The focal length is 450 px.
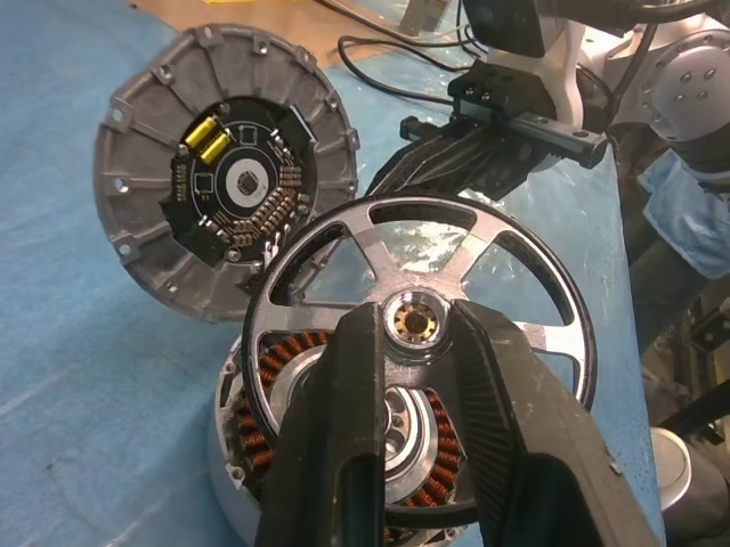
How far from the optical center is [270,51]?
13.2 centimetres

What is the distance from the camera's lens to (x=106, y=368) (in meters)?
0.160

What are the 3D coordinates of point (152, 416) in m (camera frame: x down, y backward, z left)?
(0.046, -0.154, 0.074)

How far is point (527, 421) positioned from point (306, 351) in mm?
90

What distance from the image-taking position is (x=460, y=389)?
8.4 centimetres

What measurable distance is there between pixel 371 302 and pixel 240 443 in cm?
6.9

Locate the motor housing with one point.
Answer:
(257, 455)

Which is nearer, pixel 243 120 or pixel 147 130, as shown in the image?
pixel 147 130

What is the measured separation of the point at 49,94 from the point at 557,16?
287mm

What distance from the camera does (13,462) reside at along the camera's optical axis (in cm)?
13.0

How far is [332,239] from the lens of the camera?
127mm

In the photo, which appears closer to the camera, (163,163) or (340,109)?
(163,163)

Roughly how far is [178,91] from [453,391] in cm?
10.4

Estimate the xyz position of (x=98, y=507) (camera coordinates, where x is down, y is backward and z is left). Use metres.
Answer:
(0.066, -0.130, 0.078)

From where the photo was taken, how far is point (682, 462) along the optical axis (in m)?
0.305

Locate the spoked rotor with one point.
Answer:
[416,234]

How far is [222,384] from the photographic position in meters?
0.135

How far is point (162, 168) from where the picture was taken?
0.122 meters

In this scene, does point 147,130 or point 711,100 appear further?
point 711,100
